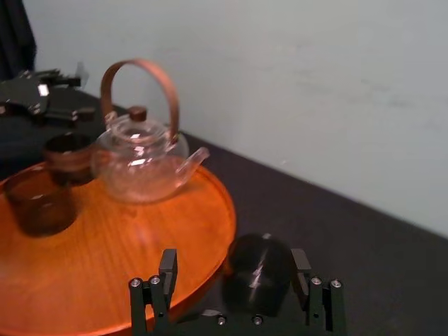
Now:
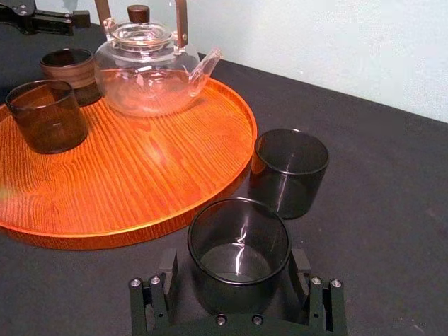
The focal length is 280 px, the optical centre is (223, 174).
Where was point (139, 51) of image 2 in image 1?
[134, 146]
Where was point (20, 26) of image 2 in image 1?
[31, 120]
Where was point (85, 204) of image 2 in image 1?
[61, 297]
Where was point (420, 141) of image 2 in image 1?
[387, 240]
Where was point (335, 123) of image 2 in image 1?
[309, 217]
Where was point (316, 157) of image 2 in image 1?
[286, 262]
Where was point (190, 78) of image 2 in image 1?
[177, 170]
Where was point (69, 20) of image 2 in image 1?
[76, 117]
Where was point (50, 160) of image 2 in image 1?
[35, 245]
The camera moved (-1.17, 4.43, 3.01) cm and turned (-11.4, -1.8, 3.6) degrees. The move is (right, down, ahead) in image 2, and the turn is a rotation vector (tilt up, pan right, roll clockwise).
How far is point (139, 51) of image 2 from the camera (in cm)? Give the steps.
Match in image 1: (134, 146)
Lens distortion: small
Corrected for the turn = (134, 146) rotated by (11.4, 1.8, -3.6) degrees = (137, 94)
Disparity in y = 94 − 51 = 43 px
Pixels from centre = 94 − 174 = -80 px
Depth = (focal length × move down − pixels from centre × move ahead) ÷ disparity = (280 × 4.43 − (-80) × 3.01) ÷ 43 = (1240.4 − (-240.8)) ÷ 43 = 1481.2 ÷ 43 = 34.4 cm
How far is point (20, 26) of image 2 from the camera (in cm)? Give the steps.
Match in image 1: (31, 120)
Lens distortion: small
Corrected for the turn = (31, 120) rotated by (11.4, 1.8, -3.6) degrees = (29, 74)
Disparity in y = 74 − 26 = 48 px
Pixels from centre = 74 − 174 = -100 px
Depth = (focal length × move down − pixels from centre × move ahead) ÷ disparity = (280 × 4.43 − (-100) × 3.01) ÷ 48 = (1240.4 − (-301)) ÷ 48 = 1541.4 ÷ 48 = 32.1 cm
